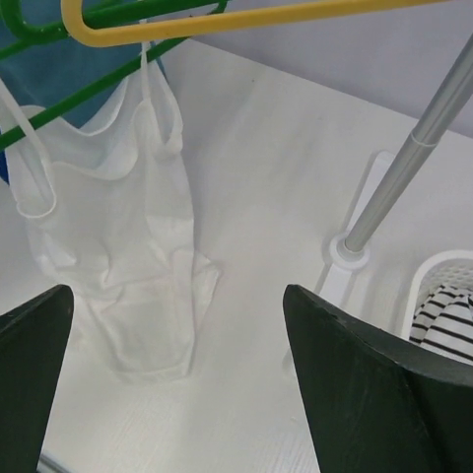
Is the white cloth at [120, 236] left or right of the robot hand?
left
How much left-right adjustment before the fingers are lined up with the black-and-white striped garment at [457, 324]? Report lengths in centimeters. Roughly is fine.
right by 32 cm
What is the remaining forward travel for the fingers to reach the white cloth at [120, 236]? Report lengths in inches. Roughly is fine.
about 10 in
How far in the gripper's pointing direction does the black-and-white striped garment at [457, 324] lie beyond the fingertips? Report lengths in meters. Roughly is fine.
about 0.13 m
